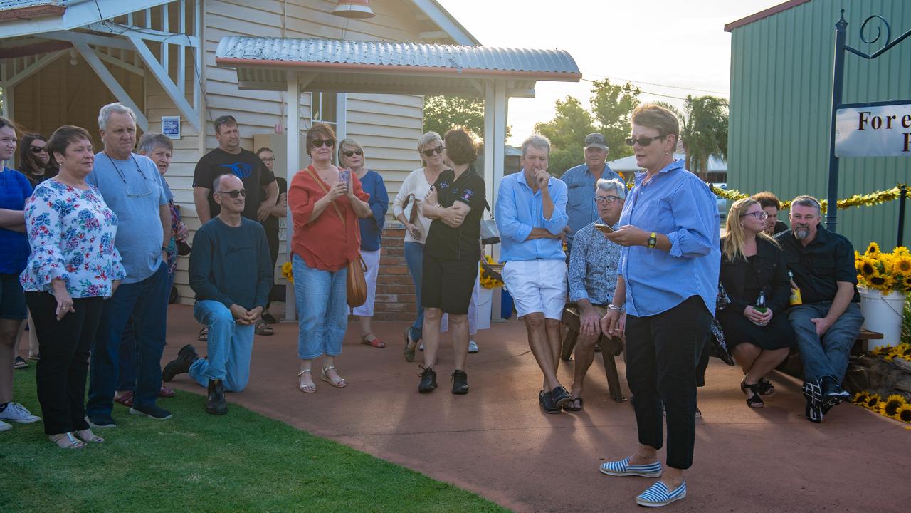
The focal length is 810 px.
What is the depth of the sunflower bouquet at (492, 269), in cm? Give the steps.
Endpoints: (489, 255), (489, 288)
Actual span ≈ 35.6 cm
Apparent span = 288 - 255 = 33 px
Distance from the camera = focal length * actual span / apparent span = 810 * 35.6 / 33 = 873.8 cm
